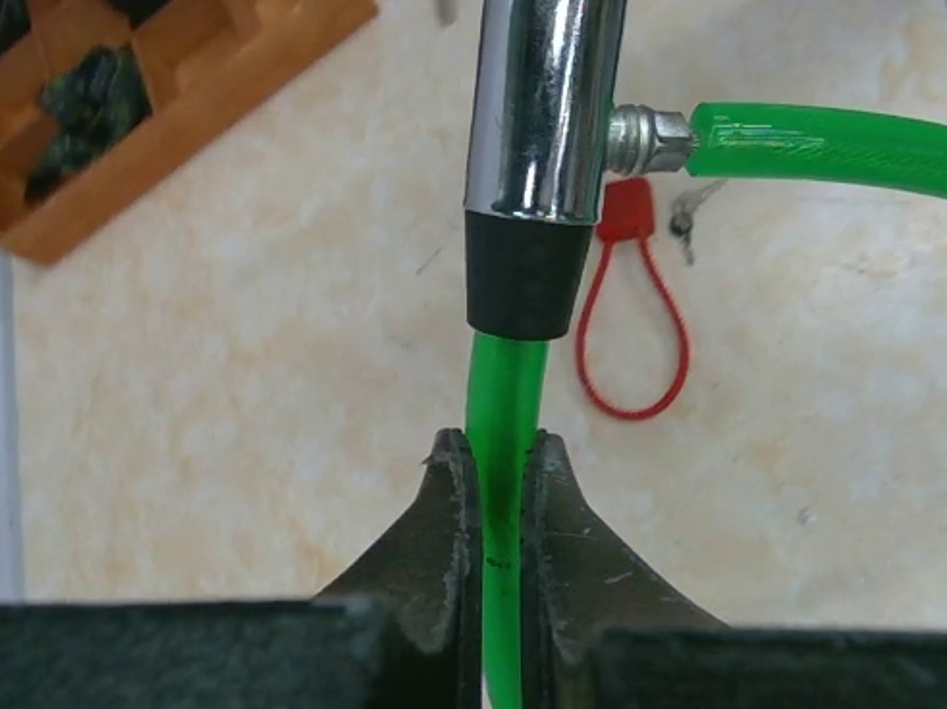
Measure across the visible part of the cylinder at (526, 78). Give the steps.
Physical span ~ 2.0 cm
Edges: (477, 73), (611, 89)
Span in the image = sqrt((611 - 477)**2 + (89 - 73)**2) = 135 px
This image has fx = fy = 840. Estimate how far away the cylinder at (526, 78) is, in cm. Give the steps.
Distance from the camera = focal length * physical span / span in the image = 840 * 2.0 / 135 = 12.4 cm
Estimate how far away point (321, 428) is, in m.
0.54
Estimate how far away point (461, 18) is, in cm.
57.4
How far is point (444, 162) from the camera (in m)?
0.55
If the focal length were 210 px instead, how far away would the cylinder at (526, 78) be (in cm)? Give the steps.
Distance from the camera = focal length * physical span / span in the image = 210 * 2.0 / 135 = 3.1 cm
